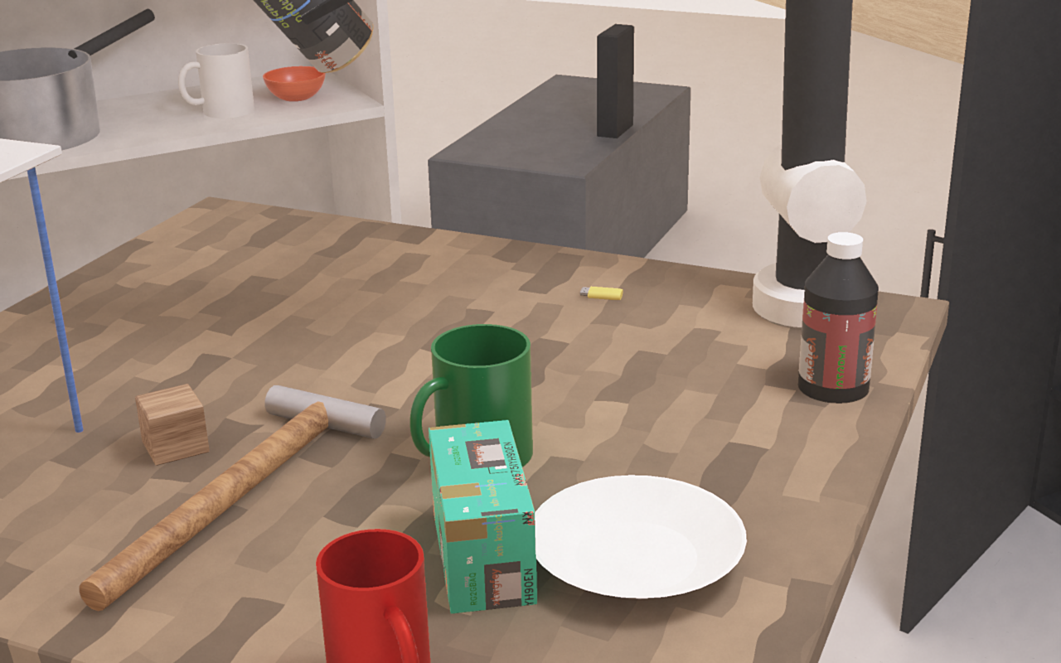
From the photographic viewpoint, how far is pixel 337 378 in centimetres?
132.9

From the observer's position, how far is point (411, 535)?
3.566ft

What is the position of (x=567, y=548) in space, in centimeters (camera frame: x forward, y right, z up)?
(105.4, 2.8, -16.3)

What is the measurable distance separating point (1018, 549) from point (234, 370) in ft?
4.683

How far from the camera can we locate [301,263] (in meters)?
1.585

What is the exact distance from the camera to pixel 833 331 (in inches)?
48.58

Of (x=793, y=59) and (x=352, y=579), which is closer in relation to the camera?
(x=352, y=579)

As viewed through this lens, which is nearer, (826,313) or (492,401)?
(492,401)

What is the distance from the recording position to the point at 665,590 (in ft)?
3.295

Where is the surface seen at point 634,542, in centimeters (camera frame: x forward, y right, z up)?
(106.5, 7.9, -16.0)

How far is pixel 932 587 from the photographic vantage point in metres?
2.085

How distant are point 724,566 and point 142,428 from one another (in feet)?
1.707

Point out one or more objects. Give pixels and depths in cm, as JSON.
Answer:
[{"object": "plate", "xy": [638, 536], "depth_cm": 107.2}, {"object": "mug", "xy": [479, 384], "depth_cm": 112.4}]

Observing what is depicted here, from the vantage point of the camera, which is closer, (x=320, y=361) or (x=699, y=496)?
(x=699, y=496)

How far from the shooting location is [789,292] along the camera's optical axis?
1.399m

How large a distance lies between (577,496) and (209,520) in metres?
0.288

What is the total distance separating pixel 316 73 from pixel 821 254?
1.225 metres

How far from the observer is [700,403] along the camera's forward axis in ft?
4.165
